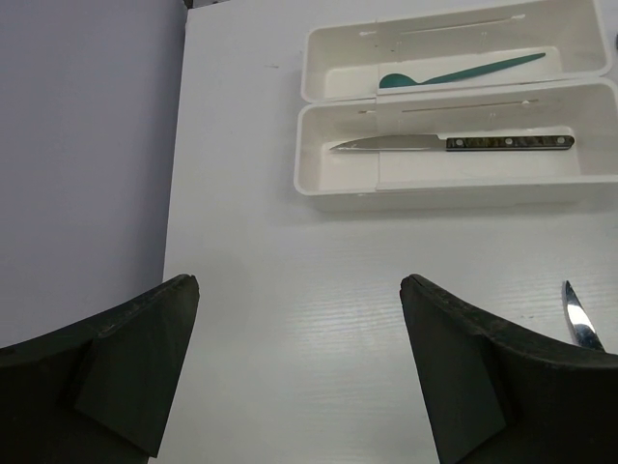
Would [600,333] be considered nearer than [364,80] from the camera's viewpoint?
Yes

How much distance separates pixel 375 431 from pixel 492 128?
309 mm

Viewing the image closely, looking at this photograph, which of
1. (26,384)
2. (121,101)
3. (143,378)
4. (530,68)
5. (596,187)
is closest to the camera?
(26,384)

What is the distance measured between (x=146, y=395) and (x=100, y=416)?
0.022 metres

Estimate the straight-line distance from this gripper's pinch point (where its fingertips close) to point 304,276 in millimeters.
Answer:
230

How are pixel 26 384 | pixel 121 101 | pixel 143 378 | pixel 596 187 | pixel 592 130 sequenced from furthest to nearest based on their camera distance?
pixel 121 101 > pixel 592 130 > pixel 596 187 > pixel 143 378 > pixel 26 384

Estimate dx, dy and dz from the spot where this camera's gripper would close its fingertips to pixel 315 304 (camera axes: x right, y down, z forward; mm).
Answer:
(9, 48, 218)

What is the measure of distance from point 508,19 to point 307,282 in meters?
0.328

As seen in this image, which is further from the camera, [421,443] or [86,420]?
[421,443]

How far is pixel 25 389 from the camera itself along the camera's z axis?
6.2cm

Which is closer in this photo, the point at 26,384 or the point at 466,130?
the point at 26,384

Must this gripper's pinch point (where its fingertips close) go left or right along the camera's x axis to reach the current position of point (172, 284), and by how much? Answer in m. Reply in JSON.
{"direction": "left", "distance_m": 0.041}

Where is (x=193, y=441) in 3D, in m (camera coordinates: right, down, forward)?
(-0.111, 0.191, 0.351)

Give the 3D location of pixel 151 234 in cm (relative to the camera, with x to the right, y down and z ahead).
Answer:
(-18.9, -0.4, 44.2)

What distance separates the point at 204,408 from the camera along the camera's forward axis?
359 millimetres

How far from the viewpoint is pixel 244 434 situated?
0.344m

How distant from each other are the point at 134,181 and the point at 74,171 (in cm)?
8.6

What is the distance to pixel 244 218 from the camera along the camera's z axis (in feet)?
1.349

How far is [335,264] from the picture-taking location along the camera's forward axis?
1.232 ft

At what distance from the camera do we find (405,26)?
0.386 m

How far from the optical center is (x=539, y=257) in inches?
13.29

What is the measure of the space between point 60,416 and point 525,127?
1.385 ft

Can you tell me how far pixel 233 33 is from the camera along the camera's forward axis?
497mm

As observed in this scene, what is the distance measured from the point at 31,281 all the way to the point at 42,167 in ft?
0.315

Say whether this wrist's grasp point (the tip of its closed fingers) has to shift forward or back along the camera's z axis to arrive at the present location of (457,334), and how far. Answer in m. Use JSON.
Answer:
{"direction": "back", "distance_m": 0.058}

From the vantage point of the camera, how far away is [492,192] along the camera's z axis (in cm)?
33.1

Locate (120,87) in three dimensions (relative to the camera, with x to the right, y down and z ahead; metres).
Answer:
(-0.217, -0.170, 0.424)
